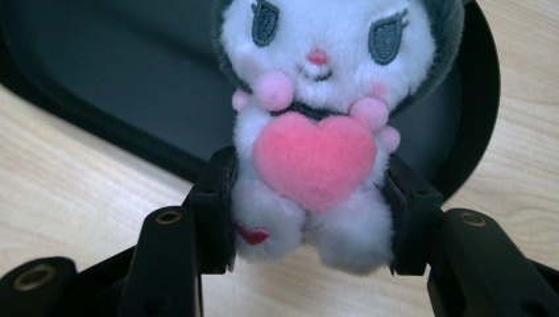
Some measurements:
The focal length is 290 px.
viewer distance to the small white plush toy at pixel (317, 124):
6.4 centimetres
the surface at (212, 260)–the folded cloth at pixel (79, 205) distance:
folded cloth not found
